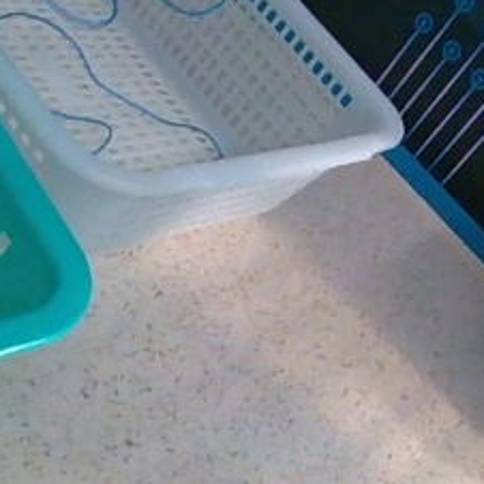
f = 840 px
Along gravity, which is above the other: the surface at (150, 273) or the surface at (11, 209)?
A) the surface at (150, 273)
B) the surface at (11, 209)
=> B
